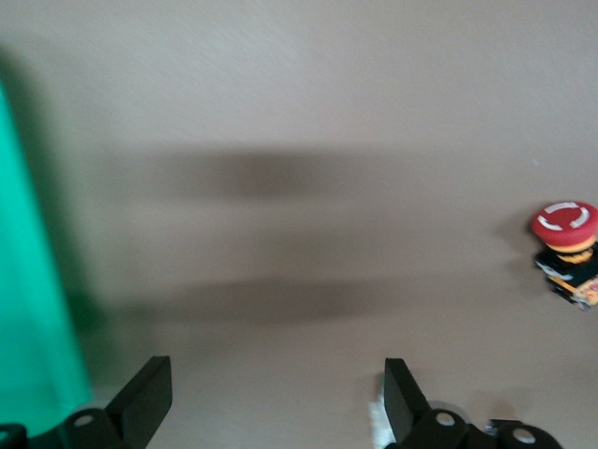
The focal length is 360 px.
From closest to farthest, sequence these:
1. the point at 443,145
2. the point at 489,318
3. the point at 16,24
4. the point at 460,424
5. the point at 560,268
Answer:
the point at 460,424, the point at 16,24, the point at 443,145, the point at 560,268, the point at 489,318

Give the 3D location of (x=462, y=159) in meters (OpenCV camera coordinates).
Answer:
(0.108, -0.047, 0.243)

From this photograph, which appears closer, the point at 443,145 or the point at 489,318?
the point at 443,145

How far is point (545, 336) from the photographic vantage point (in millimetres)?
304

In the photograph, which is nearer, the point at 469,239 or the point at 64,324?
the point at 64,324

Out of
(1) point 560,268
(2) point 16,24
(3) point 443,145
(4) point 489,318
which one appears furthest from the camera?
(4) point 489,318

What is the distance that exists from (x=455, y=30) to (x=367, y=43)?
55mm

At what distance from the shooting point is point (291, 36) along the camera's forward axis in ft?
0.672

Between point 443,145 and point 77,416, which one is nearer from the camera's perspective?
point 77,416

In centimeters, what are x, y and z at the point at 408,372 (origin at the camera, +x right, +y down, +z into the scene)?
(4.0, 5.4, 13.5)

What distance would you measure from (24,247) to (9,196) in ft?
0.087

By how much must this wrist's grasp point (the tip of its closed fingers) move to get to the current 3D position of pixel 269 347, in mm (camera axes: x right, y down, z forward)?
(-13, 25, 101)

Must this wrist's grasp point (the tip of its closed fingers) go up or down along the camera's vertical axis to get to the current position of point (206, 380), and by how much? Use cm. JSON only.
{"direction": "down", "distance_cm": 4.9}

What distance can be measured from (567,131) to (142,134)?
0.279 metres

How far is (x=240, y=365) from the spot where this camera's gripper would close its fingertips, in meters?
0.114

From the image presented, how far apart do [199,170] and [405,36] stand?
5.78 inches

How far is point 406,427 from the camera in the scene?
116 millimetres

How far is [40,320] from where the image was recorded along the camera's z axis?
0.650ft

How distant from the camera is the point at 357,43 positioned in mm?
211

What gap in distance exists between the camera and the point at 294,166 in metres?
0.228

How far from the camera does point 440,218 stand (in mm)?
254

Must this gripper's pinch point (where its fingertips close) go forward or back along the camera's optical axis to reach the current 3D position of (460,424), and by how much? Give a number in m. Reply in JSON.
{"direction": "back", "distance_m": 0.062}

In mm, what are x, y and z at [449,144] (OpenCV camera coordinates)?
(98, -56, 238)

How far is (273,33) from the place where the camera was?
0.203 metres

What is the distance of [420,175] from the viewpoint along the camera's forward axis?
24.2cm

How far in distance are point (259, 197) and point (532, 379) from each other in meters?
0.289

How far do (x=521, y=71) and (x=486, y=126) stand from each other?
3.9 cm
